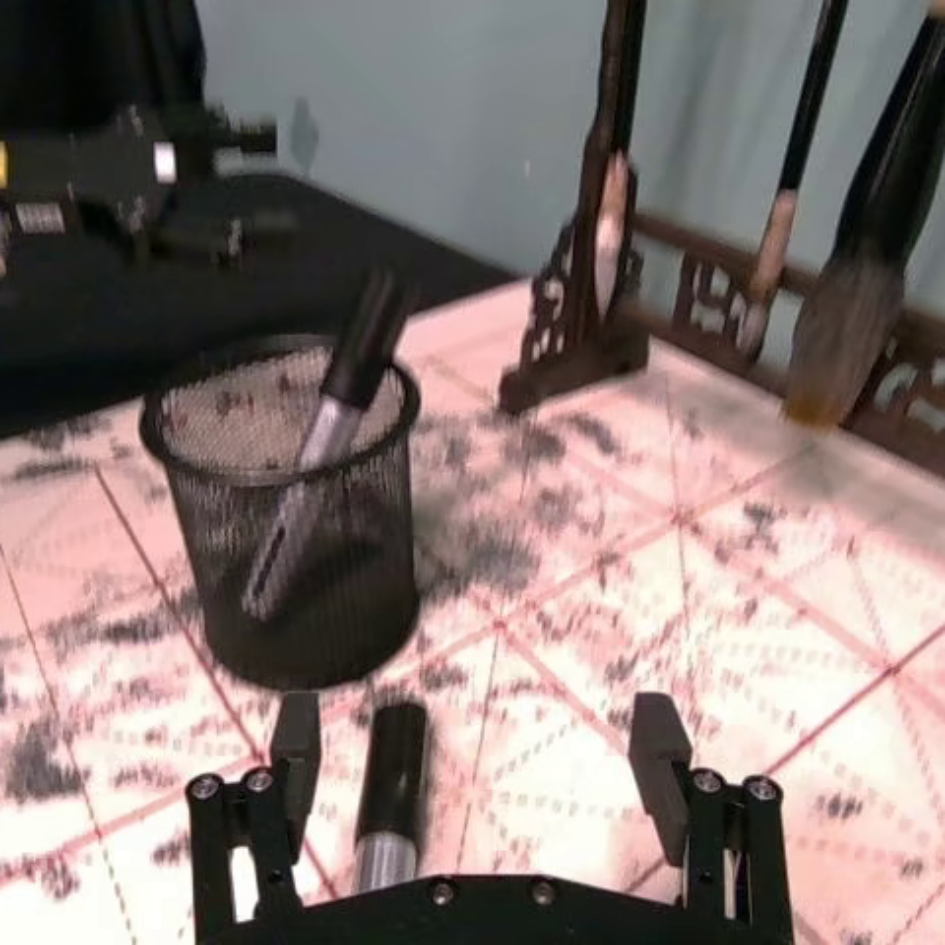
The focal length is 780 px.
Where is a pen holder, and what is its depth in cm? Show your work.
Location: (223, 424)
Endpoints: (279, 337), (279, 688)
Span in pixels = 688 − 337 = 351 px
Physical span ≈ 12.5 cm
Distance from the camera = focal length × physical span / span in pixels = 780 × 12.5 / 351 = 27.8 cm
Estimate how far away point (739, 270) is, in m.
0.324
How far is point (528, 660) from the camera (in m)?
0.280
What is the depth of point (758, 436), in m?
0.394
